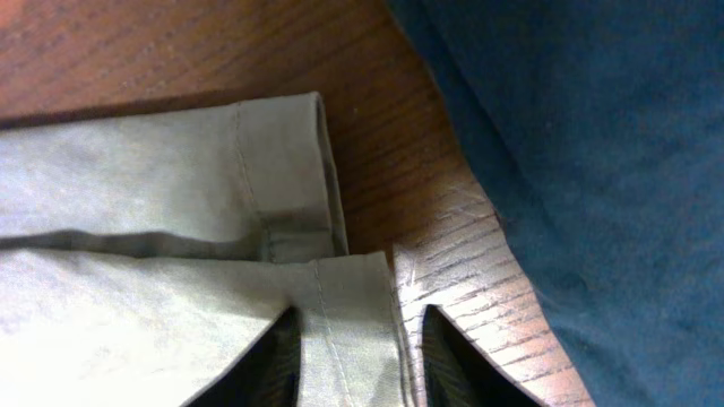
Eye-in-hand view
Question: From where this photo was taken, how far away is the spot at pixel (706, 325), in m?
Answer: 0.090 m.

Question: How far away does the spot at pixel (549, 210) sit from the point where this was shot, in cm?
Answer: Its depth is about 8.2 cm.

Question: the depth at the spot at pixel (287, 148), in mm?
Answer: Looks like 86 mm.

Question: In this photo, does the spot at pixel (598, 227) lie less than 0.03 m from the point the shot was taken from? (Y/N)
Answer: N.

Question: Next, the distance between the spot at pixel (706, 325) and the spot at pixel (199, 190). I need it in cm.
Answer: The distance is about 13.1 cm.

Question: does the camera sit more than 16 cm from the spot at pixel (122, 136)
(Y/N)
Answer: N.

